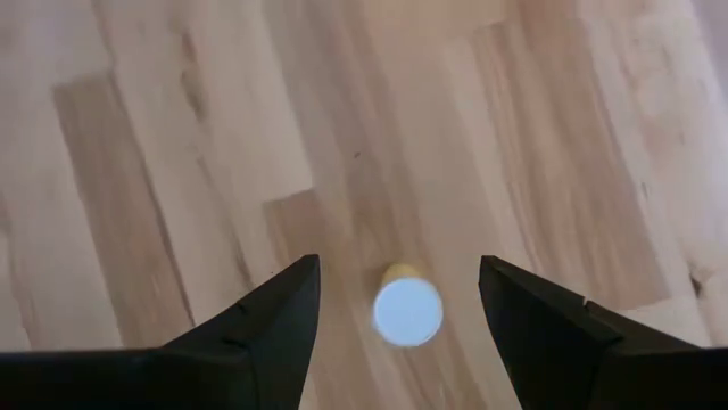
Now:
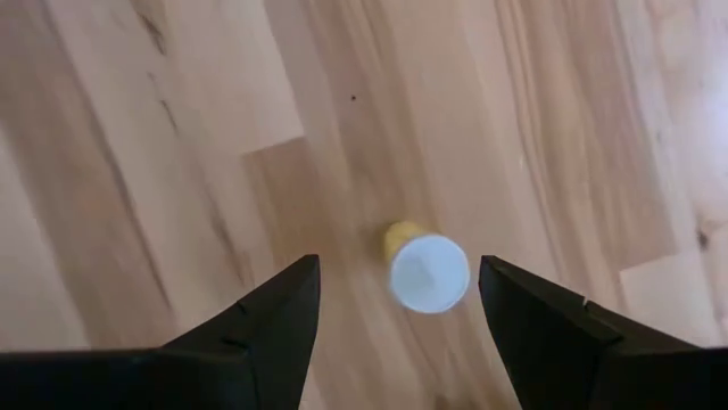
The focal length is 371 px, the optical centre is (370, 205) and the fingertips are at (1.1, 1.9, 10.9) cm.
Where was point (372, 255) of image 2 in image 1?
[368, 296]
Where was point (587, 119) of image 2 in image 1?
[572, 170]
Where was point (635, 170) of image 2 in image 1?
[622, 218]
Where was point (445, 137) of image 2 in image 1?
[437, 190]
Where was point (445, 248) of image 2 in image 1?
[421, 289]
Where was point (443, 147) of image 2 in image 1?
[435, 199]
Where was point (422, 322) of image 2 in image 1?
[417, 358]
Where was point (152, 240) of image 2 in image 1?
[185, 275]
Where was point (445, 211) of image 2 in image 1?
[436, 256]
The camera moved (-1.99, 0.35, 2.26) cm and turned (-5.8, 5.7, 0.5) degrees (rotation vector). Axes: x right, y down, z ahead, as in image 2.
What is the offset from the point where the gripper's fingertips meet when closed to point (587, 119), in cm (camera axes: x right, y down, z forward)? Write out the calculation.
Same point in image 1: (572, 170)
Lens distortion: small
Without the rotation = (572, 170) rotated by (5.8, -5.7, -0.5) degrees = (529, 133)
Shift in x = 529 - 587 = -58 px
Pixels from centre = 529 - 370 = 159 px
Depth = (focal length × move right - pixels from centre × move ahead) / shift = (371 × (-1.99) - 159 × 2.26) / (-58) = (-738.29 - 359.34) / (-58) = -1097.63 / (-58) = 18.9 cm
Right of the camera = (x - centre x) × depth / focal length = (587 - 370) × 18.9 / 371 = 11.1 cm
Down from the camera = (y - centre y) × depth / focal length = (119 - 205) × 18.9 / 371 = -4.4 cm
From the fingertips = (right, down, depth) - fingertips = (11.1, -4.4, 18.9) - (1.1, 1.9, 10.9) = (10.0, -6.3, 8.0) cm
If I closed now, would that point be between the fingertips? no
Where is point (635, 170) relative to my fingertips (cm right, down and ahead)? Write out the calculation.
Same point in image 1: (622, 218)
Lens distortion: small
Without the rotation = (622, 218) rotated by (5.8, -5.7, -0.5) degrees = (572, 179)
Shift in x = 572 - 635 = -63 px
Pixels from centre = 572 - 370 = 202 px
Depth = (focal length × move right - pixels from centre × move ahead) / shift = (371 × (-1.99) - 202 × 2.26) / (-63) = (-738.29 - 456.52) / (-63) = -1194.81 / (-63) = 19.0 cm
Right of the camera = (x - centre x) × depth / focal length = (635 - 370) × 19.0 / 371 = 13.6 cm
Down from the camera = (y - centre y) × depth / focal length = (170 - 205) × 19.0 / 371 = -1.8 cm
From the fingertips = (right, down, depth) - fingertips = (13.6, -1.8, 19.0) - (1.1, 1.9, 10.9) = (12.5, -3.7, 8.1) cm
If I closed now, would that point be between the fingertips? no
